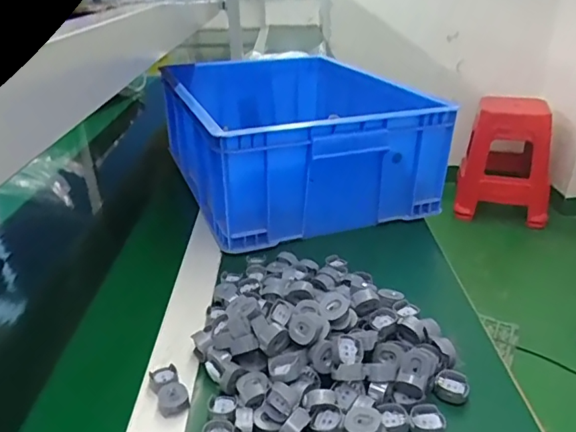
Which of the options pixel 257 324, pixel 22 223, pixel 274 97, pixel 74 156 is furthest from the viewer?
pixel 74 156

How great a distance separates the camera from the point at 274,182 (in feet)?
2.102

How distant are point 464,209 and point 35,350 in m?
1.769

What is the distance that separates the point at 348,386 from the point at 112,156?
1258 mm

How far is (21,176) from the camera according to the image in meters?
1.228

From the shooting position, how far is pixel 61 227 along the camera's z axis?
1.281 metres

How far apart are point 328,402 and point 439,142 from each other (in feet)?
1.405

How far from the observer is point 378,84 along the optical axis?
2.803ft

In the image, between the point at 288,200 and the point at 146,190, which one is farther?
the point at 146,190

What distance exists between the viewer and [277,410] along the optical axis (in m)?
0.410

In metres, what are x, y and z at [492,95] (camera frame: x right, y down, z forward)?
(0.907, -0.537, 2.241)

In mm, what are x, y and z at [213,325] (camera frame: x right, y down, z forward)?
(-75, 110, 508)

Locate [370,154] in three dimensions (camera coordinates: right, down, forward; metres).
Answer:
(0.109, -0.081, 0.663)

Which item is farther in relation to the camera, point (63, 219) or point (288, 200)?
point (63, 219)

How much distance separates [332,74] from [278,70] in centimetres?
11.3

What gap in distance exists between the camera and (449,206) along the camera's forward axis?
2322 mm

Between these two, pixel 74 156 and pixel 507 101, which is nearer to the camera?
pixel 74 156

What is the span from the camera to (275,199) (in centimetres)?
65.4

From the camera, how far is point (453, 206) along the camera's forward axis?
2.285 metres

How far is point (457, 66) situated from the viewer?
7.451 feet

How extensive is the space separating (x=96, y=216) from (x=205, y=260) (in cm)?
89.7

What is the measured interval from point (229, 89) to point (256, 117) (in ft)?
0.251

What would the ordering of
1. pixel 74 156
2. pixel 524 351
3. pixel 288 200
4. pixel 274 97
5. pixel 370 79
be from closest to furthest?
pixel 288 200 < pixel 370 79 < pixel 274 97 < pixel 74 156 < pixel 524 351
